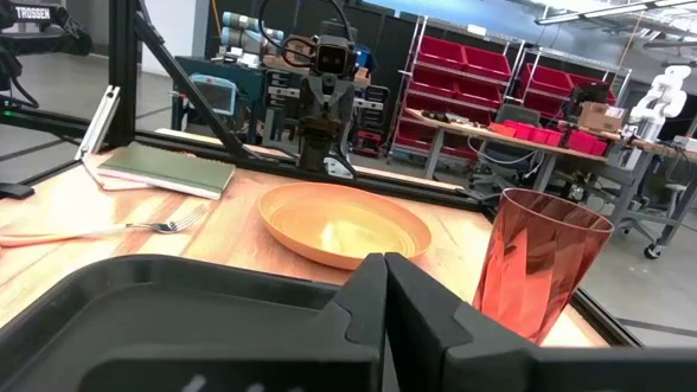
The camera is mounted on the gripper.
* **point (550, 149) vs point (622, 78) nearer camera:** point (550, 149)
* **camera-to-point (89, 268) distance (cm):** 31
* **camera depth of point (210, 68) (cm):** 256
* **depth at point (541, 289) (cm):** 31
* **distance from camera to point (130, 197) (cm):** 51
